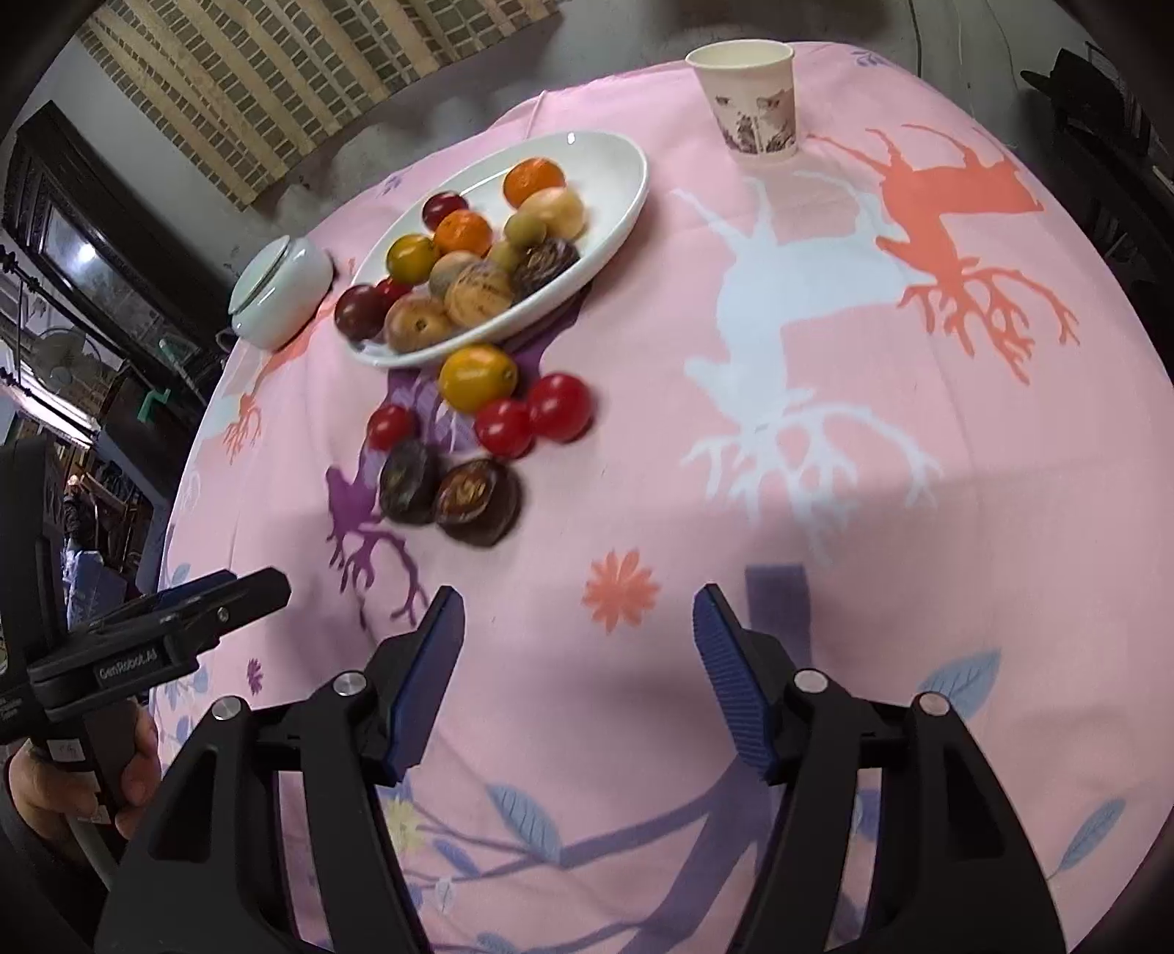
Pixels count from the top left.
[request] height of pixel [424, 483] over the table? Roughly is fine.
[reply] 2 centimetres.
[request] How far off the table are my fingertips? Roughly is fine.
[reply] 5 centimetres.
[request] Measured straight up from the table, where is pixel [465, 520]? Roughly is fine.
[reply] 2 centimetres.
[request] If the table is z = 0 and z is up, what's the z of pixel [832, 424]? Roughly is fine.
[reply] 0 centimetres.
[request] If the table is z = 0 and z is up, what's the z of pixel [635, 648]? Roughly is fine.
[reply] 0 centimetres.
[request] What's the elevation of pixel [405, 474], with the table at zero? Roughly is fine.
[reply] 2 centimetres.
